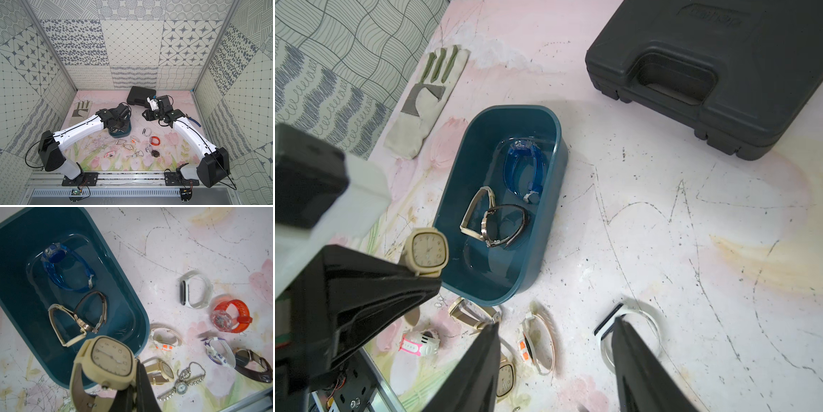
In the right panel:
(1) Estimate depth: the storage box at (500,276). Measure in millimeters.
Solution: The camera is 350 mm from the storage box at (500,276).
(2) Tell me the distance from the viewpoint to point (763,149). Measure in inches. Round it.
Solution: It's roughly 9 in from the lens.
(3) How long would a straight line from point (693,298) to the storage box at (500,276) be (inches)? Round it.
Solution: Somewhere around 10 in.
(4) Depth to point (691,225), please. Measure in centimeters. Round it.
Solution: Depth: 27 cm.
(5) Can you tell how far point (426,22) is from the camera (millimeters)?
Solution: 627 mm, roughly.
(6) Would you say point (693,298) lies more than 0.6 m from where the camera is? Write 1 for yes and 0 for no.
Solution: 0
